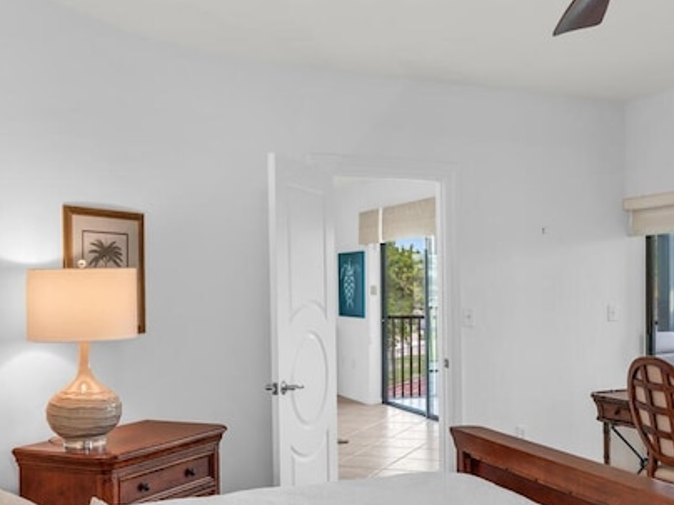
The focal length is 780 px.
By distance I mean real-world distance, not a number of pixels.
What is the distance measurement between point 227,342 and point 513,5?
2.14 meters

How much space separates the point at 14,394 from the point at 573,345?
3.32 meters

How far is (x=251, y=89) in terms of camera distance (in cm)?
423

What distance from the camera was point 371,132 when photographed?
4.50m

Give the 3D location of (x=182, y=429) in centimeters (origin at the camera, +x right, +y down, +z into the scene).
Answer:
(-67, 77, 343)

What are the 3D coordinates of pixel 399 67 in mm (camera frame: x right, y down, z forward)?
(348, -1010, 4347)

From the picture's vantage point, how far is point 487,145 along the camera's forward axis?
481cm

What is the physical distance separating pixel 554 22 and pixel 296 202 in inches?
58.5

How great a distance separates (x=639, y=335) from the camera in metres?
5.17

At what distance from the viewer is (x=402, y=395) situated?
846 cm

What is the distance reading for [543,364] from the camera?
486 cm

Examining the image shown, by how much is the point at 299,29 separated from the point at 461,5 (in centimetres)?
78

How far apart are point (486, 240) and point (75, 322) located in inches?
102

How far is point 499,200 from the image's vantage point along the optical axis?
4822mm

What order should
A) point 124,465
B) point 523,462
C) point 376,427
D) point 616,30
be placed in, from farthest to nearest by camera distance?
1. point 376,427
2. point 616,30
3. point 124,465
4. point 523,462

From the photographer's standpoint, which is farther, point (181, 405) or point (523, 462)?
point (181, 405)

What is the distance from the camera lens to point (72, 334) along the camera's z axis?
302cm

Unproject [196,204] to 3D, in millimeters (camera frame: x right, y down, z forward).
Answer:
(-700, -237, 4029)

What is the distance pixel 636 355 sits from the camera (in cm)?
513

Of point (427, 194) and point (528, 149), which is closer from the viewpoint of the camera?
point (528, 149)

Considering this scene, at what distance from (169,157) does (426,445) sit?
3.38 metres

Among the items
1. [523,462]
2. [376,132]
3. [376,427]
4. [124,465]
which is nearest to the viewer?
[523,462]
